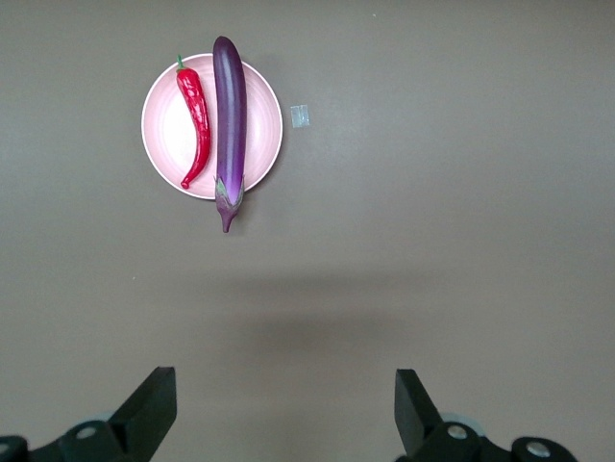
### Looking at this photo, what's the depth of pixel (45, 137)? Report lengths in mm.
That's 548 mm.

### Give me the range from the camera to pixel (274, 262). Report lengths in mm.
Looks like 561 mm.

### Tell me the distance from the viewpoint to pixel (461, 354). Report lengths in mm.
Estimated at 570 mm.

### Is the gap between the camera and pixel (548, 437) smaller than 1000 mm? Yes or no?
yes

### Tell me the distance from the viewpoint to pixel (403, 382). Report lengths in mm.
Pixel (403, 382) sits about 137 mm away.

### How long would a straight line from pixel (461, 354) to pixel (274, 262) be? Report lengths in mm.
It comes to 321 mm.

### Tell me the distance from the viewpoint to pixel (560, 354). Report lengths in mm.
The camera is 565 mm from pixel (560, 354).

### I want to know how far pixel (73, 320) is from the camera. Report lengths in mm.
It's 581 mm away.

